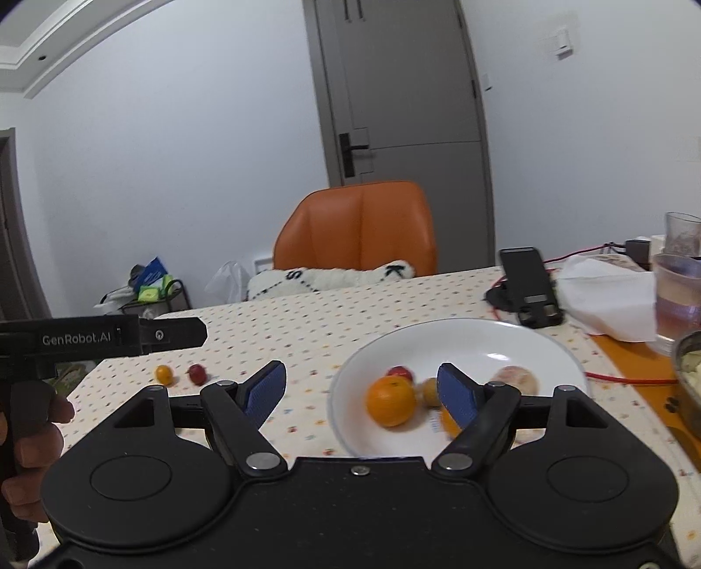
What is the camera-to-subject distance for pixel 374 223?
33.90 inches

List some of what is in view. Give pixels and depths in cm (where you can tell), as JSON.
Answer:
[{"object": "small red fruit", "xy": [198, 373], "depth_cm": 34.5}, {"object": "white plate", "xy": [465, 337], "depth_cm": 31.6}, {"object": "pale peeled segment", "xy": [515, 380]}, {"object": "tiny orange fruit", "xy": [163, 373], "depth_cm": 34.3}]

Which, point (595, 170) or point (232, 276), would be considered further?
point (232, 276)

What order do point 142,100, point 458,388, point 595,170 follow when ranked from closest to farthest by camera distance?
point 458,388 < point 595,170 < point 142,100

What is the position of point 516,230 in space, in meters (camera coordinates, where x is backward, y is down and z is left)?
(-1.459, -0.290, -0.758)

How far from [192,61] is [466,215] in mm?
1860

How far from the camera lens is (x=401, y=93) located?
1.495 meters

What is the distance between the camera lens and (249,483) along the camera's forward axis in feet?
0.162

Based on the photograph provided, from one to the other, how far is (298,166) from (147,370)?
4.821ft

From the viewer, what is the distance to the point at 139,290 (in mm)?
1669

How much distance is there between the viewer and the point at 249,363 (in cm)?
38.3

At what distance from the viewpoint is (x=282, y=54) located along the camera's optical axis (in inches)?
55.32

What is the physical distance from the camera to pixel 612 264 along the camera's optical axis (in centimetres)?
32.5

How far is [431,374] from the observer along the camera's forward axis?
30.3 cm

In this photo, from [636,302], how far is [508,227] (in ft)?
4.687

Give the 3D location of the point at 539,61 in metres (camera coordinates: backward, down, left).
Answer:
(-0.860, -0.853, -0.666)

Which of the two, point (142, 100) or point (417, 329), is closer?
point (417, 329)

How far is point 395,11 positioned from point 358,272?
5.197ft
